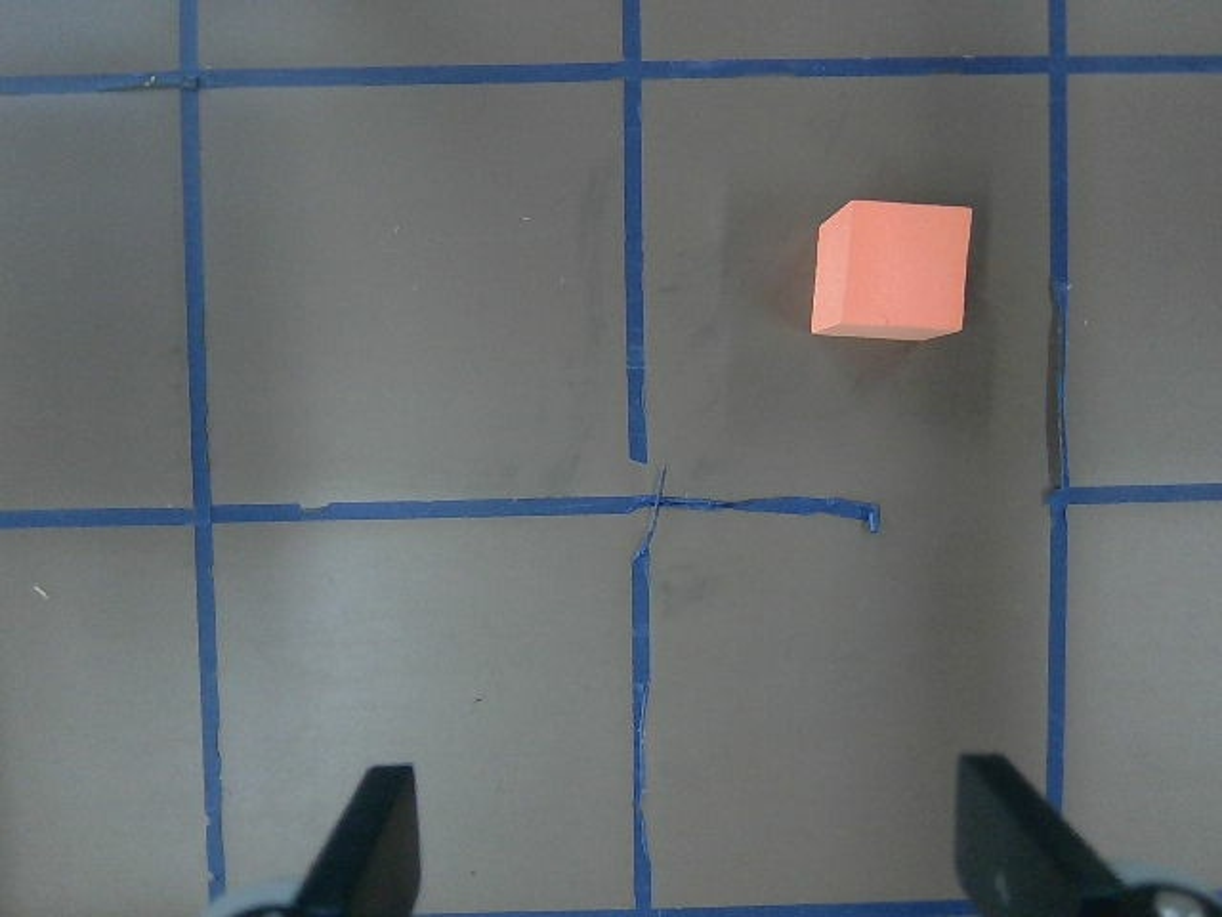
width (the orange block) (meters): 0.075
depth at the orange block (meters): 0.430
